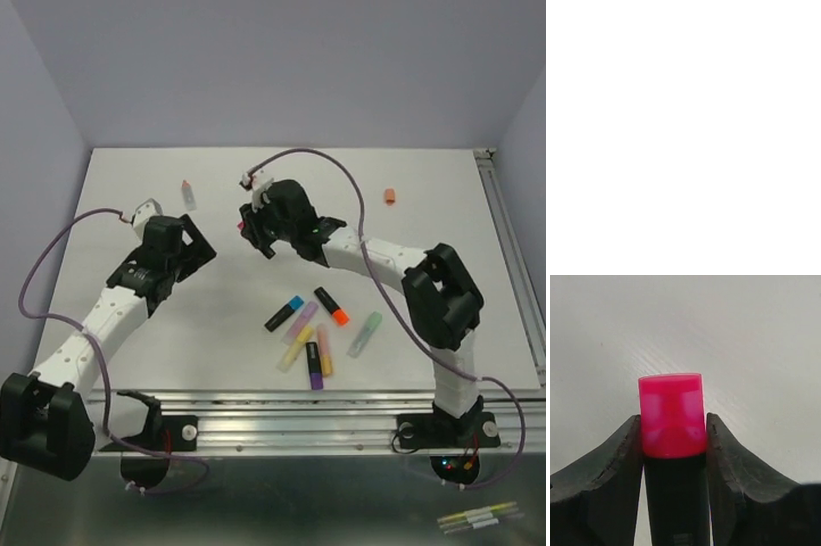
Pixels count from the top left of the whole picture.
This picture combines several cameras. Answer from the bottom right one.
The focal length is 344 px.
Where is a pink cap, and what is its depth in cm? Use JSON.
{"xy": [670, 415], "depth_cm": 13.4}
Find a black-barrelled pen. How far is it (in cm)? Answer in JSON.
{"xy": [678, 515], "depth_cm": 14.2}
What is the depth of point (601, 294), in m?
0.312
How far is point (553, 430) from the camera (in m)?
0.290
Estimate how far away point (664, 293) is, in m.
0.304
